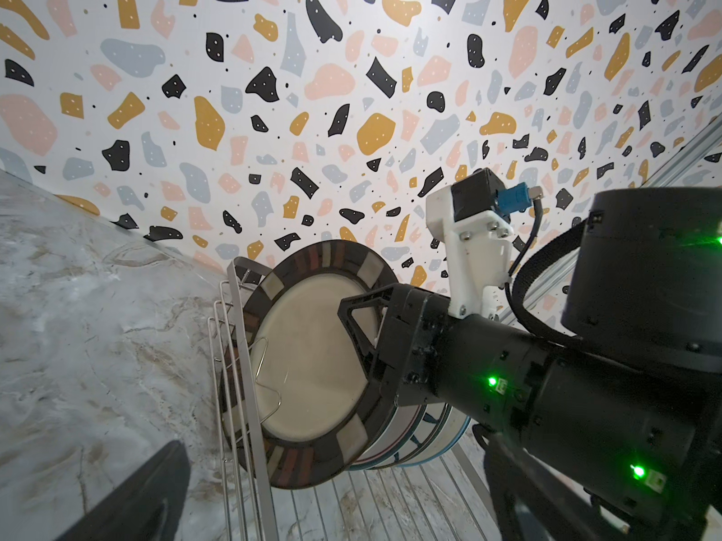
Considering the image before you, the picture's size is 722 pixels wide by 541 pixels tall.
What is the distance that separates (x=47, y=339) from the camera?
0.247 m

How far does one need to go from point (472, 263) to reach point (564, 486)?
5.93 inches

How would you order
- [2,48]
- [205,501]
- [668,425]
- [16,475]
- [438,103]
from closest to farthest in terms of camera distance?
[668,425] < [16,475] < [205,501] < [2,48] < [438,103]

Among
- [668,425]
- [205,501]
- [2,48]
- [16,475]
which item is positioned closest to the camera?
[668,425]

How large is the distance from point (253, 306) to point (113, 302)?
6.12 inches

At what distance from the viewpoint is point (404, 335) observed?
18.7cm

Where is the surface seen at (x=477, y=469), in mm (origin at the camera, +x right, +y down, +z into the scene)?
(181, 293, 482)

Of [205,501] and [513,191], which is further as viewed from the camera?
[205,501]

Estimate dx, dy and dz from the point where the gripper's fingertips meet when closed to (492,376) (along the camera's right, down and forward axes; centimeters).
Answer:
(7.8, -0.2, 7.5)

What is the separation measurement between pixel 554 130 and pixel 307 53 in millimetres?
492

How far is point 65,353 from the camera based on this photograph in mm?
251

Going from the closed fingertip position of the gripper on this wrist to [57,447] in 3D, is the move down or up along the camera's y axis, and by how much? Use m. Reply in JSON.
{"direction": "down", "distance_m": 0.068}

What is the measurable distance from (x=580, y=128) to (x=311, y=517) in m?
0.780

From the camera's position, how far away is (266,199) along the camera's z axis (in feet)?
1.650

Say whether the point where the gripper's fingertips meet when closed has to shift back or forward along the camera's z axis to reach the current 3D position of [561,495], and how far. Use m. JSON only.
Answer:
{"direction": "back", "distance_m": 0.021}

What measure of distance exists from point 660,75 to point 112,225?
1008mm

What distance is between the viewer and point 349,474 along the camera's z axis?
38.6 centimetres

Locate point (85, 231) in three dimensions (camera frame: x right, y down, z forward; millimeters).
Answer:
(-355, -46, 362)

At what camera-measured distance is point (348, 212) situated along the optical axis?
0.572 metres

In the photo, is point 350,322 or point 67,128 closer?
point 350,322

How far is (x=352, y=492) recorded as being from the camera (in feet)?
1.221

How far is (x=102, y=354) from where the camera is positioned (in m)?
0.272

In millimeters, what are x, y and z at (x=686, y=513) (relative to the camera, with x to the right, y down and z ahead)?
(114, 80, 114)

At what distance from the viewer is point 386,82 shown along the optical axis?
1.571 ft

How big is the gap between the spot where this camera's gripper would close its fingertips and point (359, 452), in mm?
154

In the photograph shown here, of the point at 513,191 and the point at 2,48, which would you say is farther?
the point at 2,48

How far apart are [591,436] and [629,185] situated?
880mm
